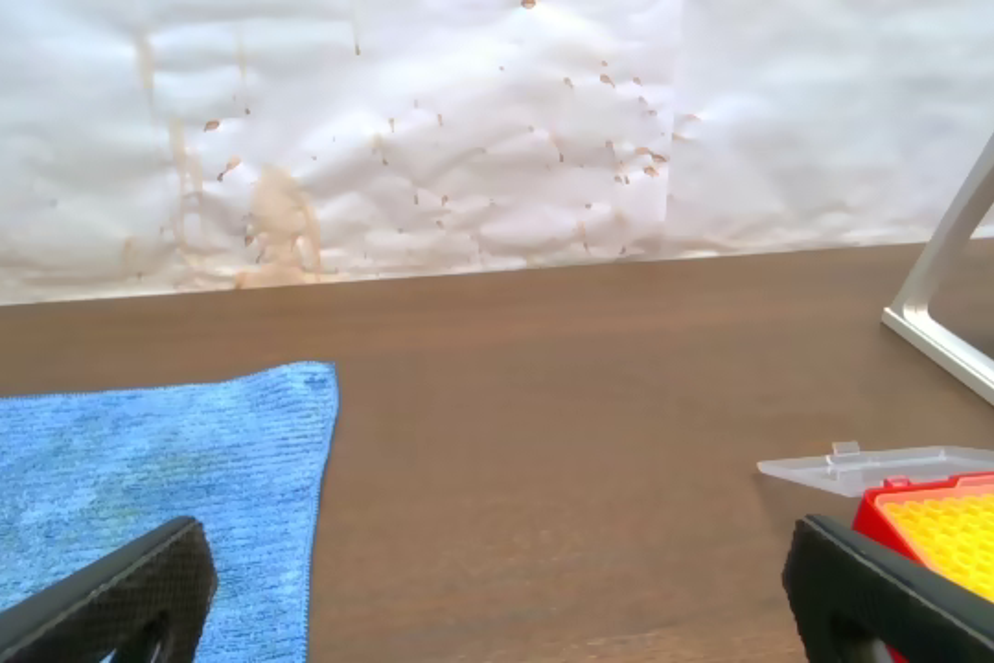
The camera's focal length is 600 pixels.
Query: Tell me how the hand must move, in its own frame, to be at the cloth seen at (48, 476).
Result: 11.0 inches left / 6.4 inches down / 7.7 inches forward.
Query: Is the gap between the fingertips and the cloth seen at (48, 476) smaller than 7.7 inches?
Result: No.
